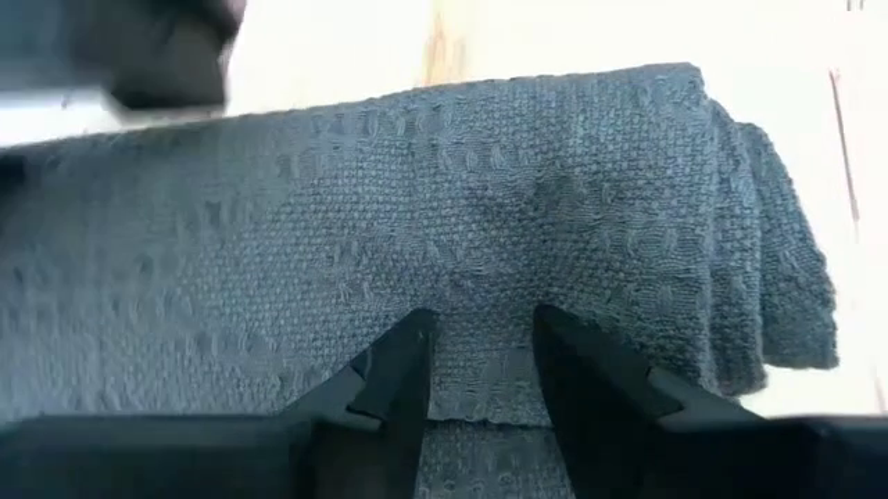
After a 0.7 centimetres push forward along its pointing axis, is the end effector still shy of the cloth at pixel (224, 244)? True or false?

true

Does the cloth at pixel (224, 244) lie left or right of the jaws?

left

